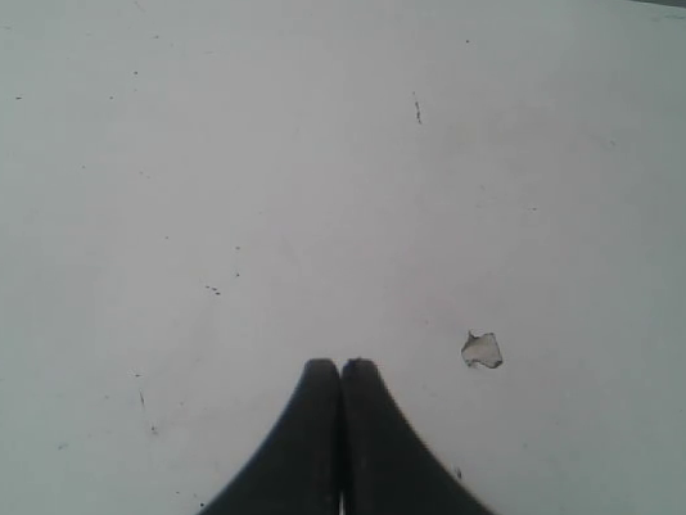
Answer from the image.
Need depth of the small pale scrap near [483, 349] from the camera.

About 31.1 cm

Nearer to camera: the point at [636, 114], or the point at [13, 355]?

The point at [13, 355]

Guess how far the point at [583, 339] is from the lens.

About 32.6 cm

